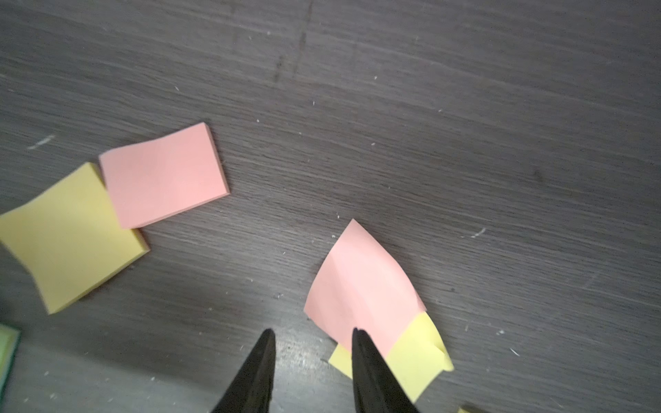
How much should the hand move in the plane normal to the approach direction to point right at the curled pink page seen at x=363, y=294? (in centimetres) right: 3.3 centimetres, down: 4.2 centimetres
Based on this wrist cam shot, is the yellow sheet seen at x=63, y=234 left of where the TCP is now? yes
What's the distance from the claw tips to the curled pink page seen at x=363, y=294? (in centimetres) 8.4 centimetres
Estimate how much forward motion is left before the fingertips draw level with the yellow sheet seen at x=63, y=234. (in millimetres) 81 millimetres
